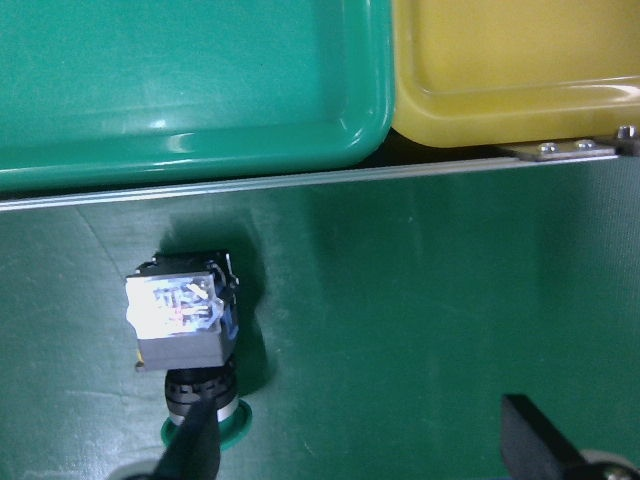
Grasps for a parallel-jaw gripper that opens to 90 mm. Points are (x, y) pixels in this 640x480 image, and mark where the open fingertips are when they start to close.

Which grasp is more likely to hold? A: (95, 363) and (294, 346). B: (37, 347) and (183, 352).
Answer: A

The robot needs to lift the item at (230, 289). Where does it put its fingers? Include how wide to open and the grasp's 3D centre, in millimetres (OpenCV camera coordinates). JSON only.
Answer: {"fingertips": [[119, 355], [266, 352]], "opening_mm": 64, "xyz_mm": [-56, 49, 200]}

